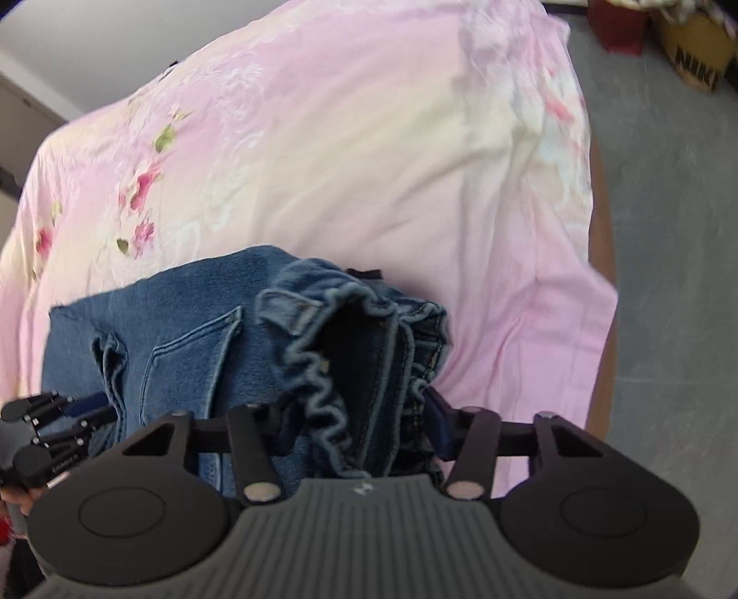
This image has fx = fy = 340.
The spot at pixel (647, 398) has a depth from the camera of 58.4 centimeters.
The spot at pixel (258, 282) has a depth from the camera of 18.7 centimeters.
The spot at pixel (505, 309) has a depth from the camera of 17.3 centimeters.
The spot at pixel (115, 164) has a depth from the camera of 45.9 centimeters.
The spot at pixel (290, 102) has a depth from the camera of 25.7 centimeters.
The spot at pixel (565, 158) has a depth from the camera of 20.1 centimeters.
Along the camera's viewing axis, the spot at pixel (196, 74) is 41.8 centimeters out.
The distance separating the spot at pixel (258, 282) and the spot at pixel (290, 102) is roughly 17.9 centimeters.
